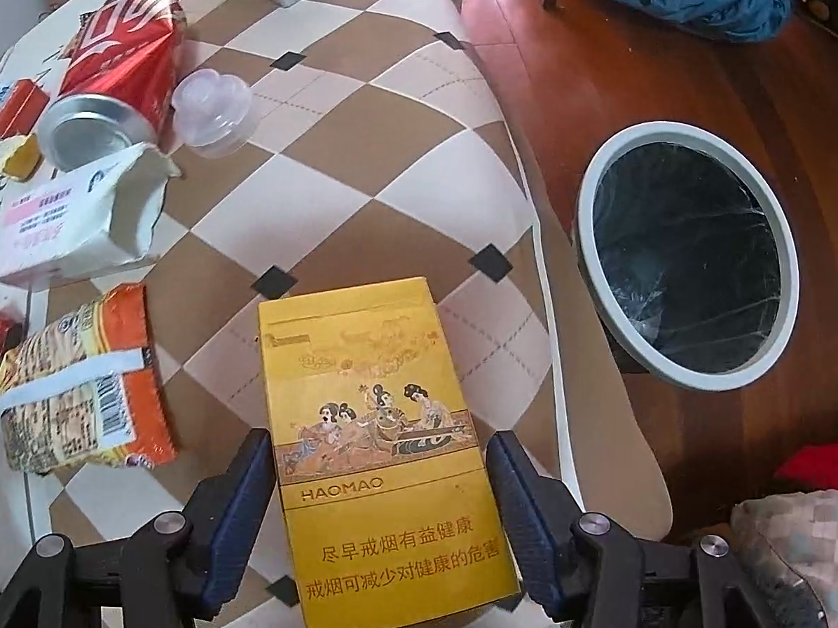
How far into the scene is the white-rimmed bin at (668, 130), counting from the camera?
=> About 30.7 cm.
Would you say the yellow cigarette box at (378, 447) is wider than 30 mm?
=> Yep.
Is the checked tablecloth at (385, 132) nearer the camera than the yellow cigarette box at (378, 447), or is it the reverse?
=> The yellow cigarette box.
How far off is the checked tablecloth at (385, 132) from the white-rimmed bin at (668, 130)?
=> About 32.0 cm.
